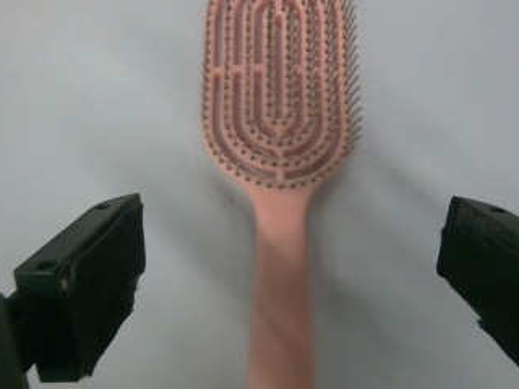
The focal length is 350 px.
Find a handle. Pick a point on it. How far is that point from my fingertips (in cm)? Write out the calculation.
Where the fingertips would meet: pixel (283, 214), depth ≈ 11.2 cm
Handle: pixel (281, 323), depth ≈ 14.9 cm
Forward = object depth − fingertip depth = 14.9 − 11.2 = 3.7 cm
Right of the fingertips ≈ 0.2 cm
Down from the fingertips ≈ 4.8 cm
Distance = √(forward² + right² + down²) = √(3.7² + 0.2² + 4.8²) = 6.1 cm
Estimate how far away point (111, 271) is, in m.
0.08
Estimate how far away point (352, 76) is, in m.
0.18
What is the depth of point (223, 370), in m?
0.16
